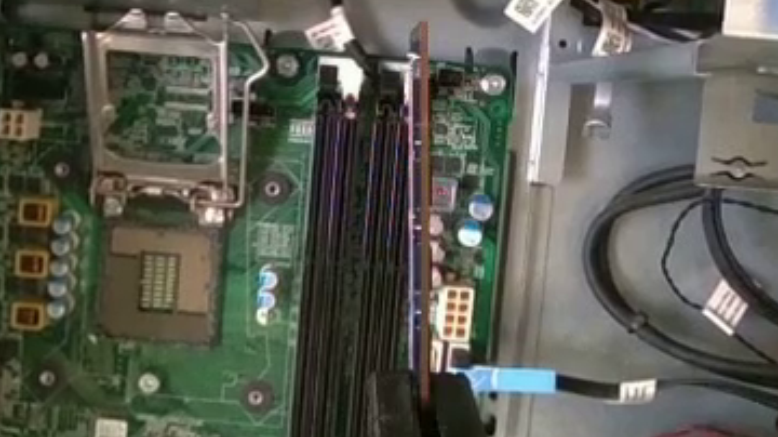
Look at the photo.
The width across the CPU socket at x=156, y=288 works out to 4 cm.
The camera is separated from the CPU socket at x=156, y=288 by 30 cm.
